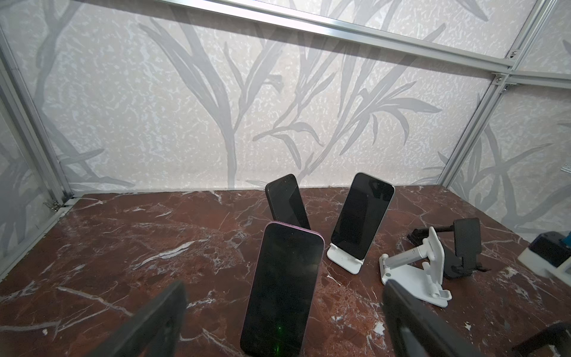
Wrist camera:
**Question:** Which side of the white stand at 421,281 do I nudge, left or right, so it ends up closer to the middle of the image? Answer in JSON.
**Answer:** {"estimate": "right"}

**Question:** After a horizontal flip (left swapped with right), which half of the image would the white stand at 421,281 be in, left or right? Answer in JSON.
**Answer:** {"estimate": "left"}

